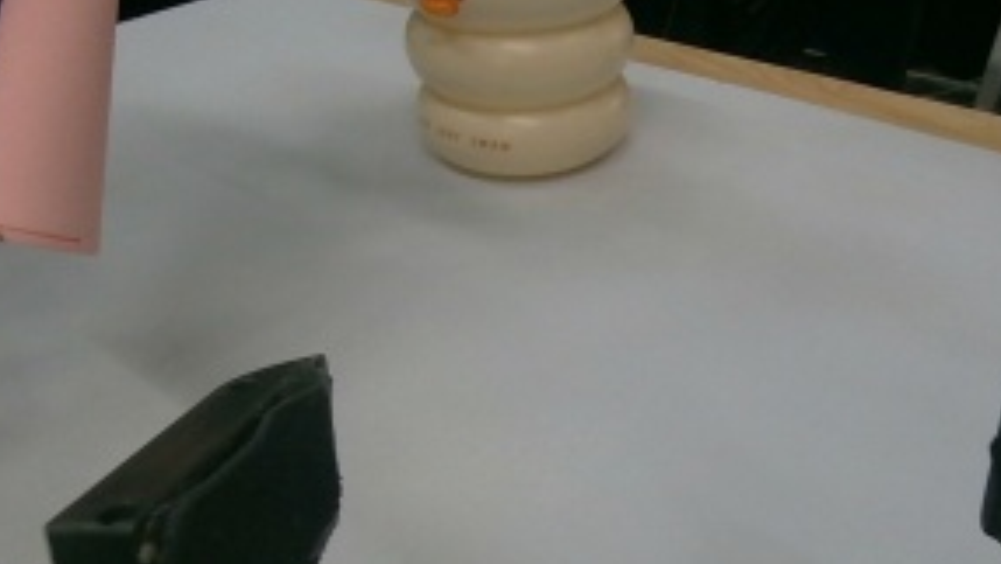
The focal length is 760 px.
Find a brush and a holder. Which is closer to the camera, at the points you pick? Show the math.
Brush: at (40, 85), depth ≈ 18.0 cm
Holder: at (523, 50), depth ≈ 30.5 cm
Comparison: 18.0 < 30.5
Closer to the camera: brush
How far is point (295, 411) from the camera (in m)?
0.081
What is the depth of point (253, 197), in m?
0.338
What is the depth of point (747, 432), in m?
0.227
